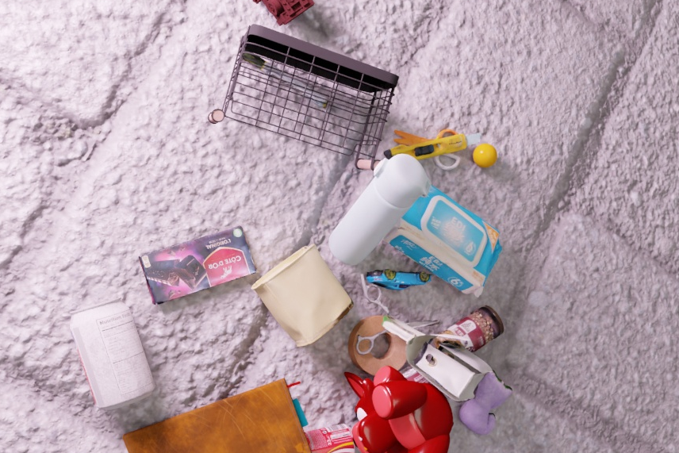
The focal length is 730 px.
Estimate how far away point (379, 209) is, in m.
1.012
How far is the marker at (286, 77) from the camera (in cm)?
109.7
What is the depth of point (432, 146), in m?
1.169
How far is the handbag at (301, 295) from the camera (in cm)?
107.2
